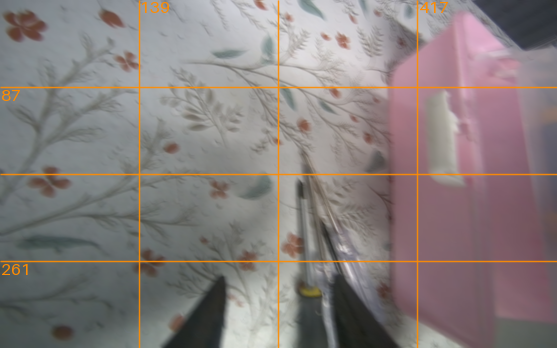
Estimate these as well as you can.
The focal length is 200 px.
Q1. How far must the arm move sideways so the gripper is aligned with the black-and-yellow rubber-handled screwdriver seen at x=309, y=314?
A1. 2.2 cm to the right.

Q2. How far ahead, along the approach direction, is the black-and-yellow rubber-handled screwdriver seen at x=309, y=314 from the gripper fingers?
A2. ~1.8 cm.

